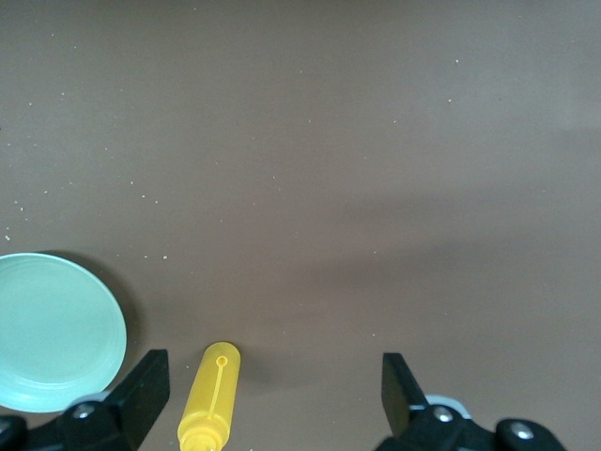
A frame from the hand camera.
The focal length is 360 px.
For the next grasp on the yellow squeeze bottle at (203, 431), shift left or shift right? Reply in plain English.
That's left.
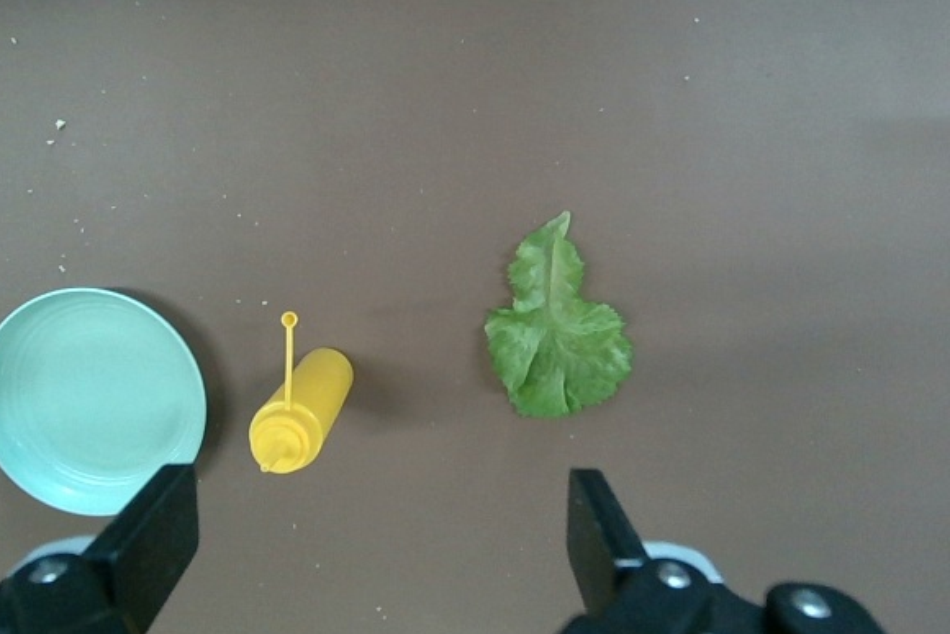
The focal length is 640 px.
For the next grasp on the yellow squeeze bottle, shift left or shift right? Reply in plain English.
That's left.
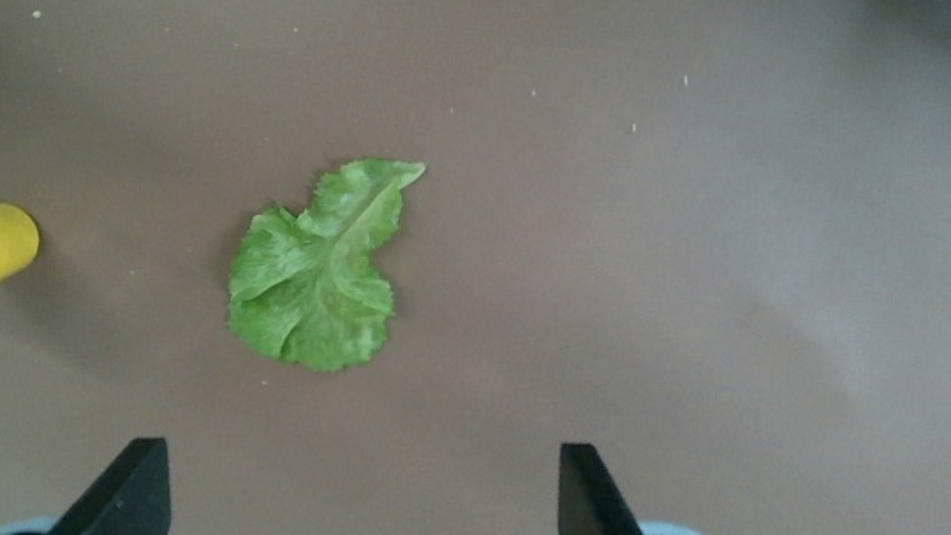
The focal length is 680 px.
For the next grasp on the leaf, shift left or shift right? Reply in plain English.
That's left.
